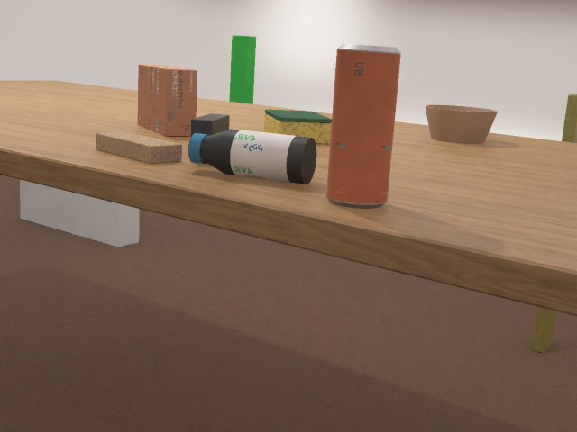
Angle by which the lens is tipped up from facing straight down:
77 deg
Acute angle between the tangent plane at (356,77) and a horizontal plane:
90 deg
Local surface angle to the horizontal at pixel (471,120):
74 deg
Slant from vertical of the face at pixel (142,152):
0 deg
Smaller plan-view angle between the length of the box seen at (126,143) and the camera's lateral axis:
45 deg
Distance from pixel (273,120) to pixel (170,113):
14.4 centimetres
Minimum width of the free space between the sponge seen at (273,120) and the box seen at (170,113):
10.8 centimetres
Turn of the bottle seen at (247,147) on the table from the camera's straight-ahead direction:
70 deg
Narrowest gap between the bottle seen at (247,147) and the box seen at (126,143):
4.2 centimetres
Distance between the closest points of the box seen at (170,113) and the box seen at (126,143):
12.3 centimetres
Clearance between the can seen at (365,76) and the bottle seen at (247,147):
4.6 centimetres
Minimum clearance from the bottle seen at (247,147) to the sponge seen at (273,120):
24.4 centimetres
